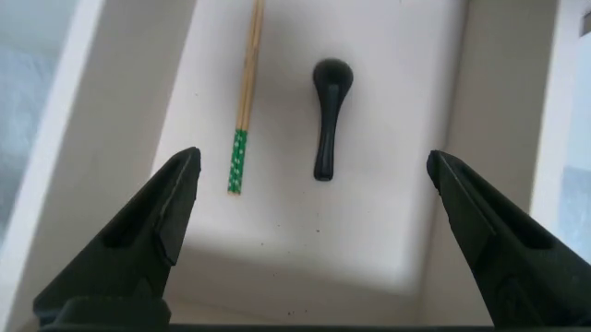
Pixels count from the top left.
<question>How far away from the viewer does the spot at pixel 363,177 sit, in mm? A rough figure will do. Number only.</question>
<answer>368</answer>
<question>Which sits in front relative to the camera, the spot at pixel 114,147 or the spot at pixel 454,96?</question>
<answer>spot at pixel 114,147</answer>
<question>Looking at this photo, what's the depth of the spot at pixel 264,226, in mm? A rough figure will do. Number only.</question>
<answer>361</answer>
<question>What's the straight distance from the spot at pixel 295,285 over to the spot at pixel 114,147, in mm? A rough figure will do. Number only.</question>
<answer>240</answer>
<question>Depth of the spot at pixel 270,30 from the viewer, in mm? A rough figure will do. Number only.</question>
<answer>367</answer>
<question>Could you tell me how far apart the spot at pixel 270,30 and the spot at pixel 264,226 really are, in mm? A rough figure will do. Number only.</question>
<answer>236</answer>
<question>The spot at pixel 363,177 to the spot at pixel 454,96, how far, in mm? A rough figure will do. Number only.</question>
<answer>143</answer>
